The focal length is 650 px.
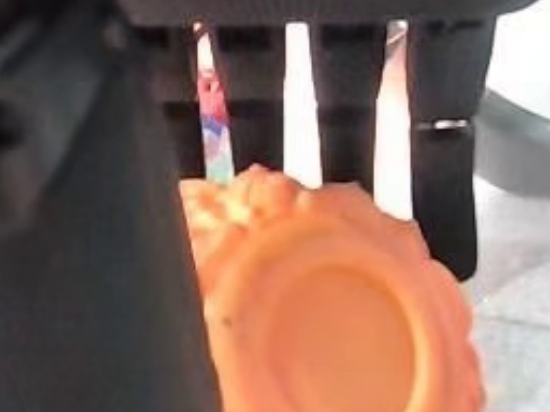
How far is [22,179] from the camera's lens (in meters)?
0.05

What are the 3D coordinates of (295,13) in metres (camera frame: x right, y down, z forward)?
(0.002, -0.023, 0.076)

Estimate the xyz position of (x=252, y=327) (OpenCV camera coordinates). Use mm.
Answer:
(-3, 17, 93)

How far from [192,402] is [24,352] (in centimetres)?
2.0

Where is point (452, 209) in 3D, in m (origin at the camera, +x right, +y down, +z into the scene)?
(0.038, 0.001, 0.140)

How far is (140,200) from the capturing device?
5.7 centimetres

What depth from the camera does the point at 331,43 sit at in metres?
0.12

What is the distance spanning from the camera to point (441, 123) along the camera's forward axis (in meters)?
0.14

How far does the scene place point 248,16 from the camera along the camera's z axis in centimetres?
7.6

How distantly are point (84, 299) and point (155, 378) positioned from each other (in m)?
0.01

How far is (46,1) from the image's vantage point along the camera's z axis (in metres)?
0.05

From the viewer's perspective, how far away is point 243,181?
110 millimetres

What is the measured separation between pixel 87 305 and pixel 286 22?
1.84 inches

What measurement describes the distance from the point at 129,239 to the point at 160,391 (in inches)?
0.57

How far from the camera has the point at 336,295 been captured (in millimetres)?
102

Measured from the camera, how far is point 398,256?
10.8 cm

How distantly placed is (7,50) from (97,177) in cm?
1.2
